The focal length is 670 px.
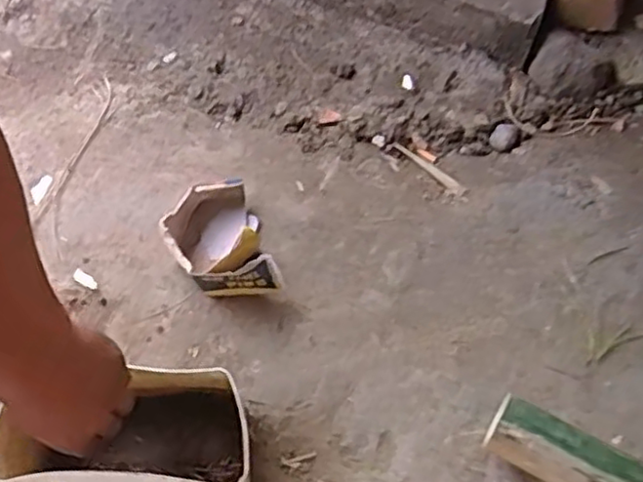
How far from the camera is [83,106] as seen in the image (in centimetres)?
87.0

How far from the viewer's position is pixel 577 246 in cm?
76.4

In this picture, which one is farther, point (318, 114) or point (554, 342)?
point (318, 114)

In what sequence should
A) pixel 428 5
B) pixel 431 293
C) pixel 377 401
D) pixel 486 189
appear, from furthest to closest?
pixel 428 5 > pixel 486 189 > pixel 431 293 > pixel 377 401

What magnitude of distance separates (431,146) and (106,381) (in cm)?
54.4

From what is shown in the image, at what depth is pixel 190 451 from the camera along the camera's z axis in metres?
0.618

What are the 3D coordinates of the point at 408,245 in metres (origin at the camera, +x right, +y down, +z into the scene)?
(0.098, 0.005, 0.756)

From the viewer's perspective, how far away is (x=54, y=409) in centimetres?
44.0

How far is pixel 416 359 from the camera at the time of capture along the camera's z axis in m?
0.675

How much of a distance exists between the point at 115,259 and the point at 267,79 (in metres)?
0.335

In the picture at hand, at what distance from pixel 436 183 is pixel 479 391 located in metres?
0.278

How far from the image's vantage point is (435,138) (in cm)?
87.5

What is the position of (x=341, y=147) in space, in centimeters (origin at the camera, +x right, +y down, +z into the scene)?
(2.6, -11.9, 85.4)

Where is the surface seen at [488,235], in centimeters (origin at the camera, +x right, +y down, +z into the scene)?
(19.0, -0.6, 76.7)

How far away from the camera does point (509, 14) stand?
89.0 centimetres

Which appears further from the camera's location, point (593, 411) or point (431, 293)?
point (431, 293)

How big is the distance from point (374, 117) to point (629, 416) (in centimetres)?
45.9

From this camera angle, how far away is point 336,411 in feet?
2.121

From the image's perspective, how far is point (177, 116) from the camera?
2.823 feet

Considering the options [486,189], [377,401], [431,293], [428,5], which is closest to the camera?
[377,401]

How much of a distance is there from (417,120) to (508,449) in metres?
0.457

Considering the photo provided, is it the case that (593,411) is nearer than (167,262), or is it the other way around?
(593,411)

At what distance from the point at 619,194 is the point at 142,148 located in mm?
580
